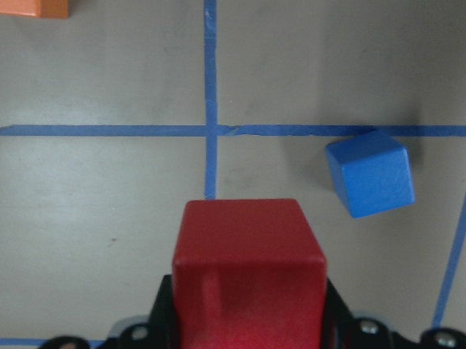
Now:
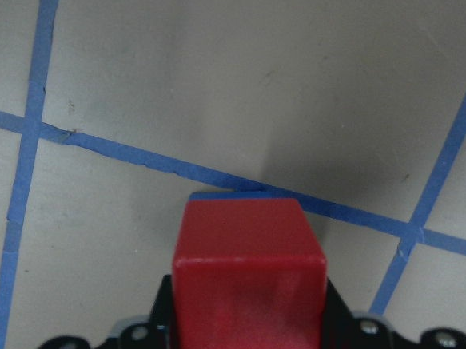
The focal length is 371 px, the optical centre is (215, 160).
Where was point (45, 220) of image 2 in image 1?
[230, 189]
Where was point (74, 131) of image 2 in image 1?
[240, 125]
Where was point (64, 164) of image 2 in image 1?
[237, 148]
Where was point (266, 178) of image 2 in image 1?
[376, 122]
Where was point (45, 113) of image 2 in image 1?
[219, 118]
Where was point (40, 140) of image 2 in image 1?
[218, 137]
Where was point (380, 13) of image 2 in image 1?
out of view
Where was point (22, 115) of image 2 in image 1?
[205, 124]
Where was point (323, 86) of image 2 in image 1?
[403, 49]
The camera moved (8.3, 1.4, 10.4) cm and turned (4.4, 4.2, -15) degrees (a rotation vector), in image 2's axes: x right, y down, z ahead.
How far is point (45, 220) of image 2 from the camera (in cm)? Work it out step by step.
Same point in image 1: (230, 189)
Lens distortion: small
Corrected for the turn = (230, 189) rotated by (-4.4, -4.2, 15) degrees = (191, 217)
Parallax in x = 191 − 45 = 146 px
Pixels from centre = 191 − 215 = -24 px
Depth = (focal length × move right − pixels from centre × move ahead) / parallax = (371 × 8.3 − (-24) × 10.4) / 146 = (3079.3 − (-249.6)) / 146 = 3328.9 / 146 = 22.8 cm
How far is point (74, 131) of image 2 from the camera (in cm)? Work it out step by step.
Same point in image 1: (240, 125)
Lens distortion: small
Corrected for the turn = (240, 125) rotated by (-4.4, -4.2, 15) degrees = (217, 157)
Parallax in x = 217 − 74 = 143 px
Pixels from centre = 217 − 215 = 2 px
Depth = (focal length × move right − pixels from centre × move ahead) / parallax = (371 × 8.3 − 2 × 10.4) / 143 = (3079.3 − 20.8) / 143 = 3058.5 / 143 = 21.4 cm
